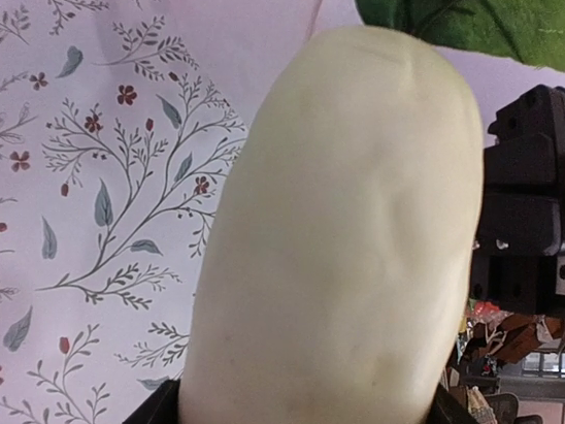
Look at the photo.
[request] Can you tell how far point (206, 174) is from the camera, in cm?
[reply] 29cm or so.
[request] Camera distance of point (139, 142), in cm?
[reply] Roughly 24cm.
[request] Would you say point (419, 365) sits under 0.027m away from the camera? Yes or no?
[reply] No.
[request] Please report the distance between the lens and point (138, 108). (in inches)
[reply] Roughly 10in.
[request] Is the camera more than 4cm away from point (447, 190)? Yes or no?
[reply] Yes.
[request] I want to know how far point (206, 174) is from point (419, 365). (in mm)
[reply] Around 255mm, point to point.
